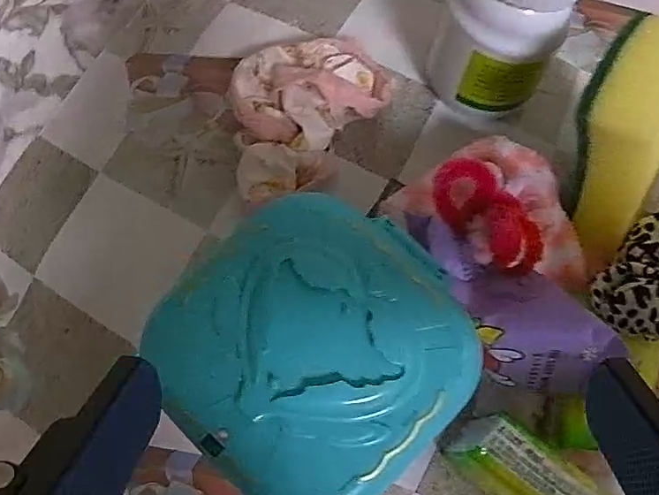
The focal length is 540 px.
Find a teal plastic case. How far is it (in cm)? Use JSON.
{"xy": [309, 363], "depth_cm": 13.7}
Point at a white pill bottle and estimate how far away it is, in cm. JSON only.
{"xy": [508, 11], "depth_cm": 20.3}
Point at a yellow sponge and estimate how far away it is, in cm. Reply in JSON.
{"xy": [632, 117], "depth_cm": 17.1}
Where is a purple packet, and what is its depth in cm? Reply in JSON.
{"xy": [536, 338], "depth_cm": 16.3}
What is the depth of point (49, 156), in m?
0.25
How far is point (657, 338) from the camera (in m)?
0.20
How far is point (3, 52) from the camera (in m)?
0.27
